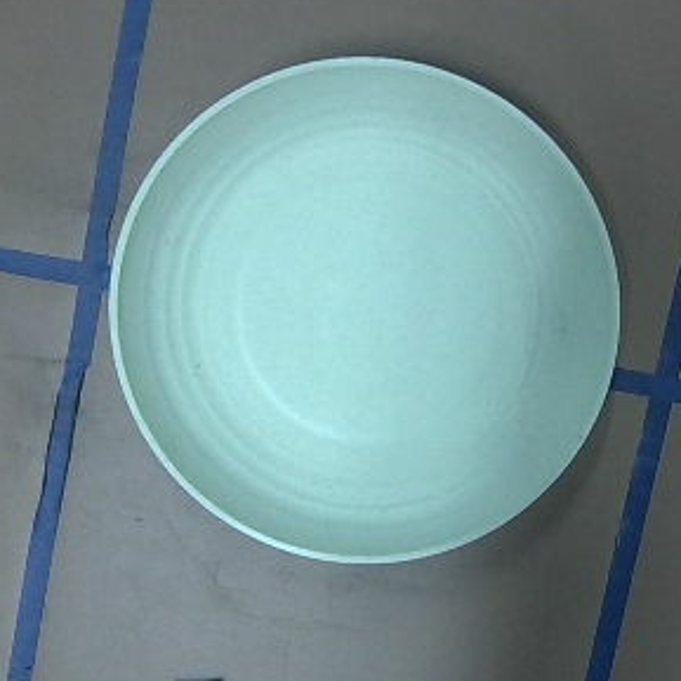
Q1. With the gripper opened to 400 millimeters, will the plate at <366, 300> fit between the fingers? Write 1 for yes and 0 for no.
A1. 1

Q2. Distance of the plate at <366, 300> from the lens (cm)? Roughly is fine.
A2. Roughly 45 centimeters.

